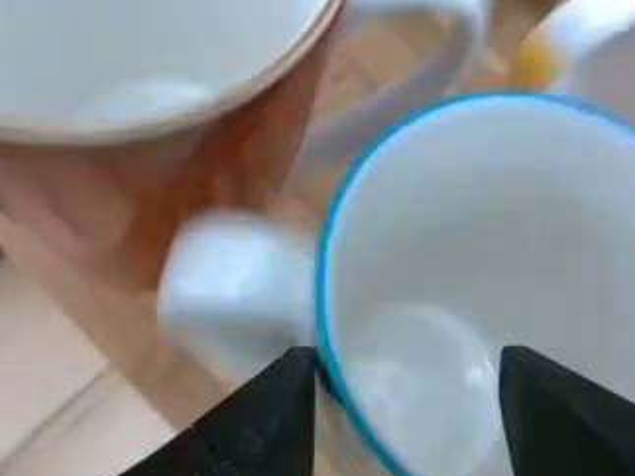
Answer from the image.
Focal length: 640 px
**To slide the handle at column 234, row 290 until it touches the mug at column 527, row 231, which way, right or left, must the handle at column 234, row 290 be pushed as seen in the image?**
right

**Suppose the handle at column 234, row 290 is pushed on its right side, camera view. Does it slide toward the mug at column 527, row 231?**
no

